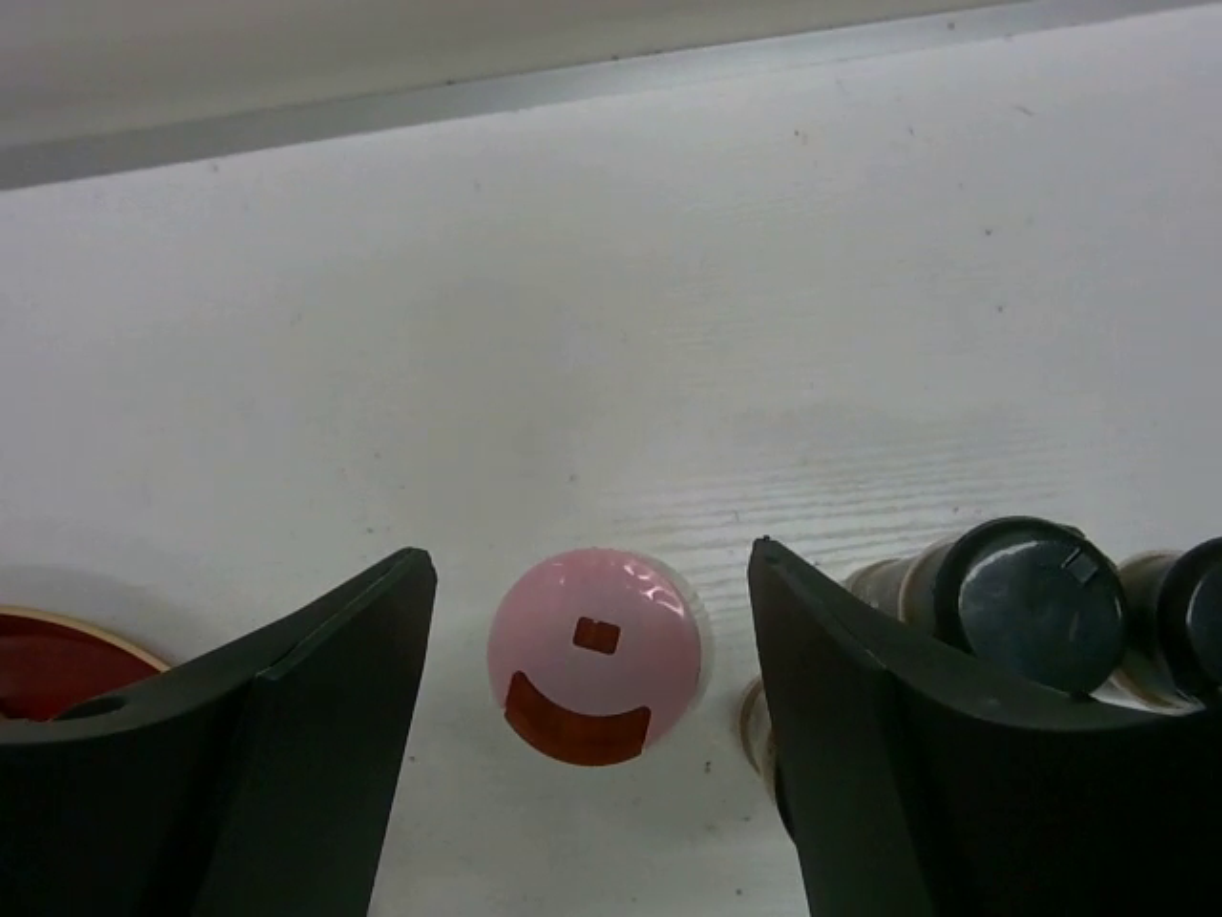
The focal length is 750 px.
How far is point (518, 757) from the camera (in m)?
0.260
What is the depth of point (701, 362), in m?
0.287
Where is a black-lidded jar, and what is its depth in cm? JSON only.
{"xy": [1020, 593], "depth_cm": 16.1}
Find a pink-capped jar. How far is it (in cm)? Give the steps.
Pixel: (600, 644)
Endpoints: (487, 657), (707, 657)
Size in pixels = 707 - 487 = 220 px
Real size ~ 4.8 cm
Distance from the camera = focal length * real size / size in pixels = 750 * 4.8 / 220 = 16.4 cm
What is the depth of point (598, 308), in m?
0.295
